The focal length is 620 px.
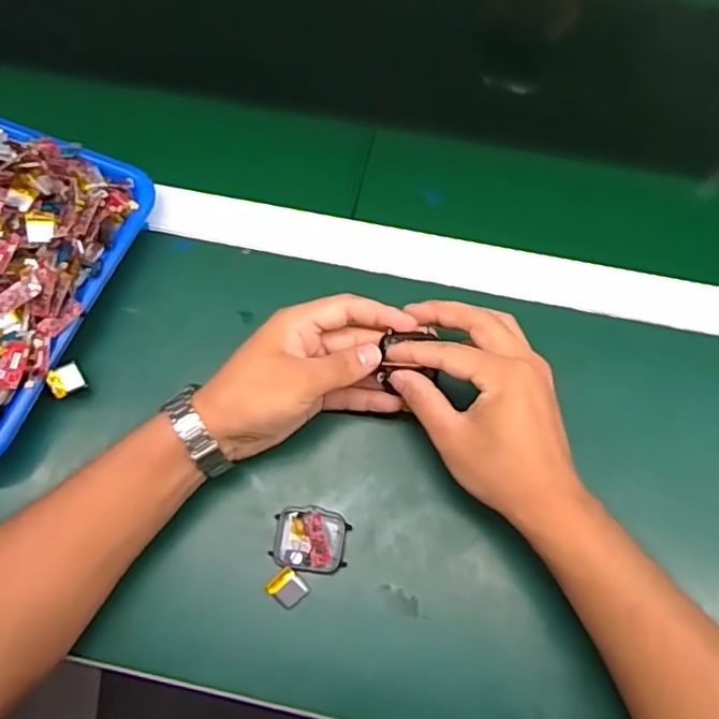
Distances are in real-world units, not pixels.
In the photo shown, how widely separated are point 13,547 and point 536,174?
2.302ft

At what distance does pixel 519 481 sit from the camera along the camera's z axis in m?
0.335

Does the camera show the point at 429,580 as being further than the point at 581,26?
No

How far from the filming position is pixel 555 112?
100.1 cm

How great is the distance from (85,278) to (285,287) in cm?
14.0

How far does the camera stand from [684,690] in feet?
0.983

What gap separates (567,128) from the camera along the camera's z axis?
3.292 ft

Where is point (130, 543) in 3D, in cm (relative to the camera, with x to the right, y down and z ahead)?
(-13.4, 10.8, 36.1)

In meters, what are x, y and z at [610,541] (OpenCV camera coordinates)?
(0.134, 0.097, 0.330)

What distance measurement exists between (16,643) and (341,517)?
0.192 m

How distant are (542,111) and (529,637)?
886mm

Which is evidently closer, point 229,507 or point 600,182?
point 229,507

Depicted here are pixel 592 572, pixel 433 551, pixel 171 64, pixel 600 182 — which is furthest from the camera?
pixel 171 64

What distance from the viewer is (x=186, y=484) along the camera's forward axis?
0.370m

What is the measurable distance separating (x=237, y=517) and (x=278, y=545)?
0.032 m

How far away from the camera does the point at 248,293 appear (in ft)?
1.519

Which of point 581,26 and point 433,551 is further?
point 581,26

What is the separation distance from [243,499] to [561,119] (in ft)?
2.857

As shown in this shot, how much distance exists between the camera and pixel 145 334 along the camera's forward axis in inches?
17.82

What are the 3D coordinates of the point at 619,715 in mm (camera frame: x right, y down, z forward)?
(146, 200, 346)

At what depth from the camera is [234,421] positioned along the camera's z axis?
35.9 cm

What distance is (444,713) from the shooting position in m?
0.366

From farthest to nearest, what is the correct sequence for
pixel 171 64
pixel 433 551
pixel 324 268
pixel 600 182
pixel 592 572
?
pixel 171 64, pixel 600 182, pixel 324 268, pixel 433 551, pixel 592 572
